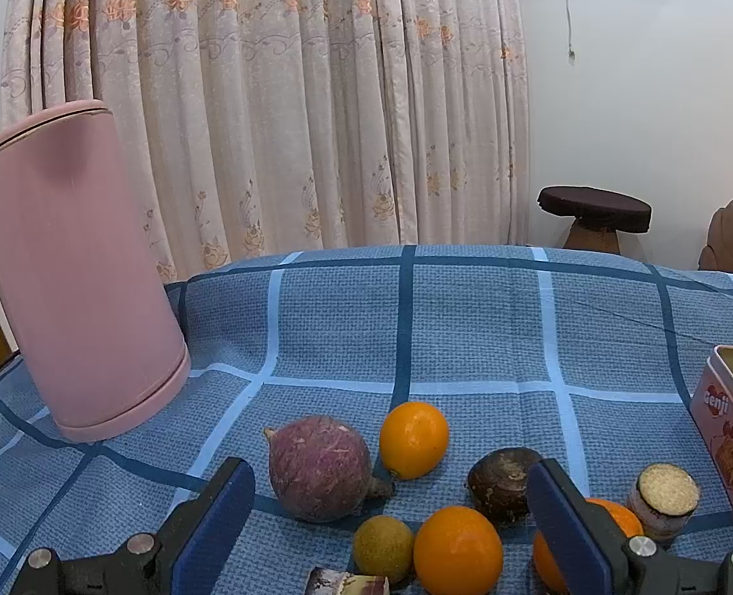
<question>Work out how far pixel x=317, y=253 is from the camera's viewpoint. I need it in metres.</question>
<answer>I'd estimate 0.34 m.</answer>
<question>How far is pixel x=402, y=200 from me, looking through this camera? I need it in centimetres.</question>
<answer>146 cm or so.</answer>
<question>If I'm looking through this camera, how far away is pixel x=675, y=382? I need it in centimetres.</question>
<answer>22 cm.</answer>
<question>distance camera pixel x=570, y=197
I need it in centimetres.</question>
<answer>Looks like 175 cm.</answer>
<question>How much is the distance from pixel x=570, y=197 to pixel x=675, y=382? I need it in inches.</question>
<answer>Straight line: 72 in.</answer>
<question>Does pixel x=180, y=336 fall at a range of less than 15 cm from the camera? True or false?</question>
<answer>False</answer>
